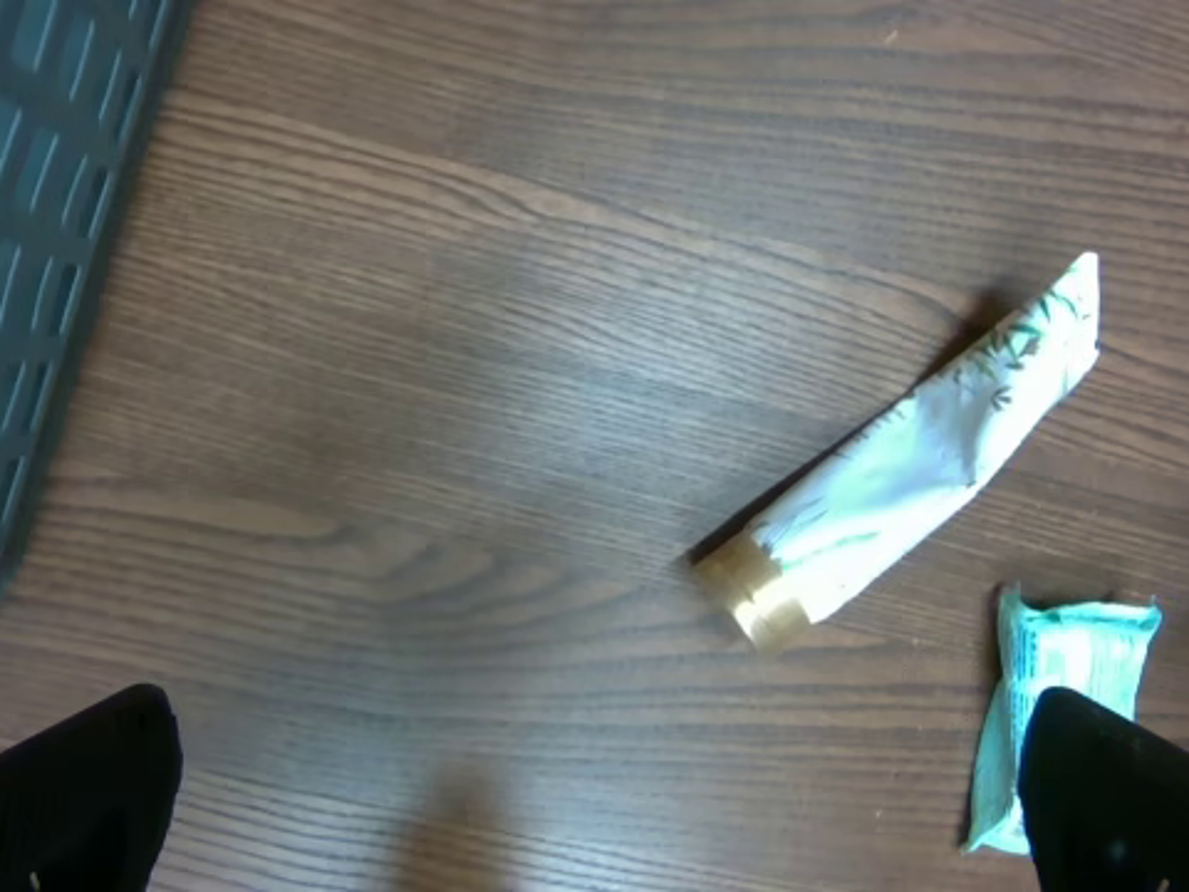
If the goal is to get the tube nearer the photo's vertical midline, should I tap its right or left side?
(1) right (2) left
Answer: 1
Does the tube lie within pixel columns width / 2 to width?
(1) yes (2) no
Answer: 1
